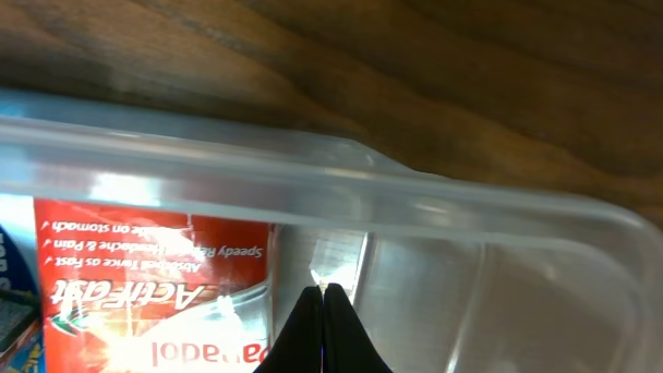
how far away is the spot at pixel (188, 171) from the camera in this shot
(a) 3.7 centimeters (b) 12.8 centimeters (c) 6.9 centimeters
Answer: b
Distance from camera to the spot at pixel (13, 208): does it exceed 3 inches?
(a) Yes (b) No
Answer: a
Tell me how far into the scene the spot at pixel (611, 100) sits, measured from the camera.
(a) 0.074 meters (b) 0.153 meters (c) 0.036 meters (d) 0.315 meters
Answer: b
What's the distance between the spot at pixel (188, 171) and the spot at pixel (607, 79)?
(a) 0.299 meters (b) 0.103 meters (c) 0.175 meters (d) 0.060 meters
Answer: c
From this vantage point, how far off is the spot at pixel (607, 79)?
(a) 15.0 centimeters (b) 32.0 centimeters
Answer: a
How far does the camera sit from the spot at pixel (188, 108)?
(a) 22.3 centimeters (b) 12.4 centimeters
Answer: b
